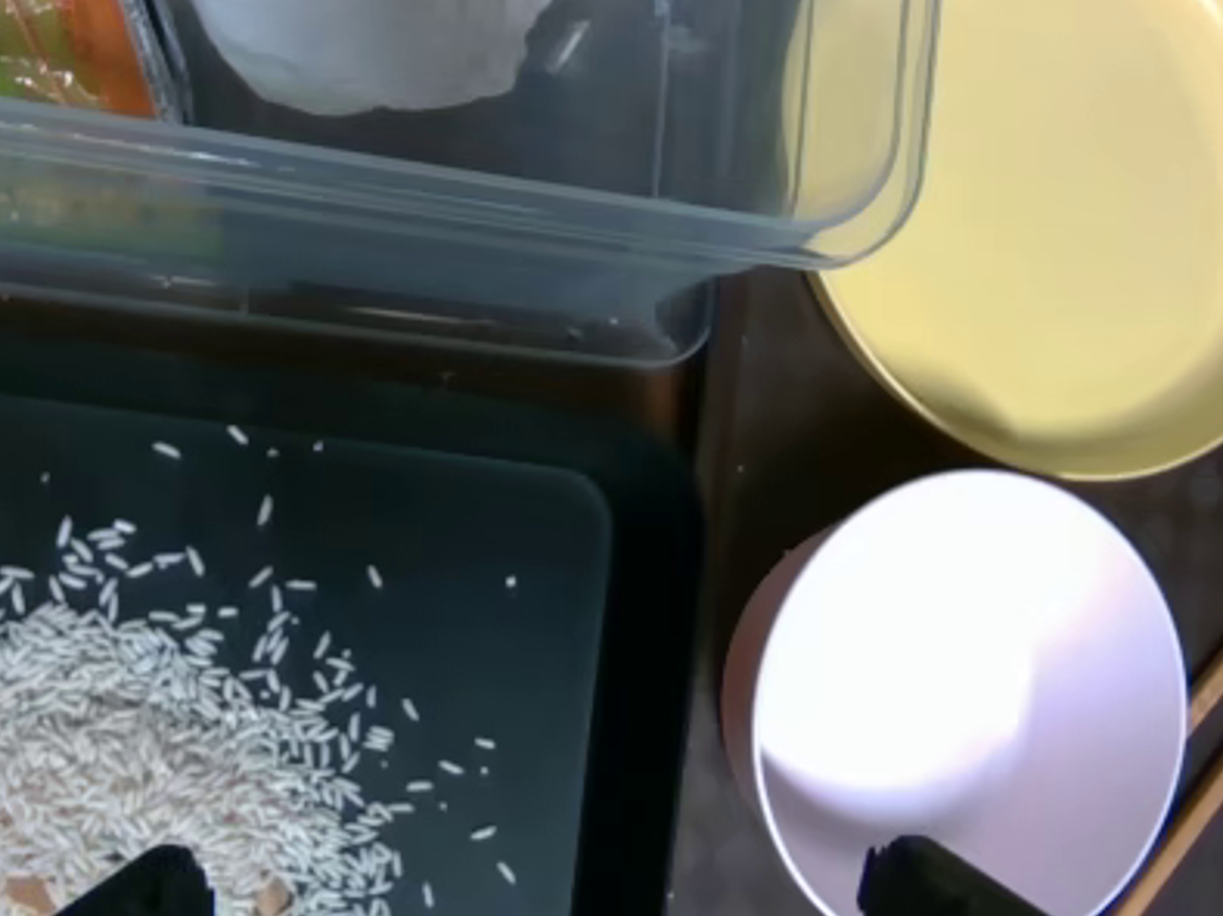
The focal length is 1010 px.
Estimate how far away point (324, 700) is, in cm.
25.1
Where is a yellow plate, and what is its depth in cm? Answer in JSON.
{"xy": [1084, 305], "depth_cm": 30.1}
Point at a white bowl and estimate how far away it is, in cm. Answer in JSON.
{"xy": [951, 678], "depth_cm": 28.6}
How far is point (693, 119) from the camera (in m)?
0.273
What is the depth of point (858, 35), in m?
0.205
